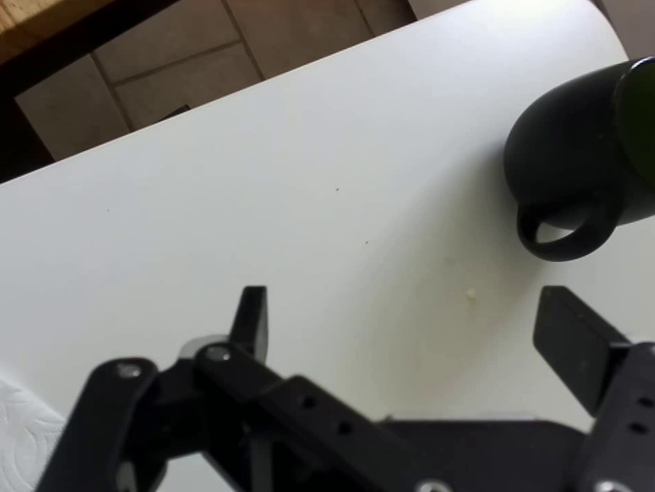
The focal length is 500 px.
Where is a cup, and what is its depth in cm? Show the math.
Location: (615, 142)
Edges: (571, 81), (643, 218)
Size in the image = √((643 - 571)² + (218 - 81)²) = 155 px
Actual size ≈ 9.7 cm
Depth = focal length · actual size / size in the image = 500 · 9.7 / 155 = 31.3 cm
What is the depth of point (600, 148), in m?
0.293
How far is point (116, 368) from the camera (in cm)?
10.6
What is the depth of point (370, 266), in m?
0.345
